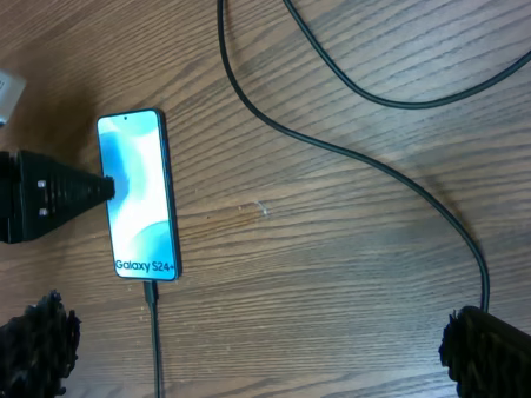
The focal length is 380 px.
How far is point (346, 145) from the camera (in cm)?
28.8
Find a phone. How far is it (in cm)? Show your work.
Location: (133, 140)
Edges: (129, 112), (150, 279)
Apparent size = sqrt((150 - 129)**2 + (279 - 112)**2) = 168 px
Physical size ~ 15.7 cm
Depth = focal length * physical size / apparent size = 380 * 15.7 / 168 = 35.5 cm
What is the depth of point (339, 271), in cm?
30.1
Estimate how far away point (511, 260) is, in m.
0.26
